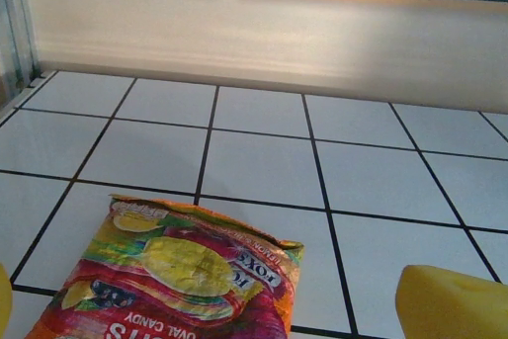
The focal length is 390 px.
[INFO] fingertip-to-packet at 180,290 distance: 11.6 cm
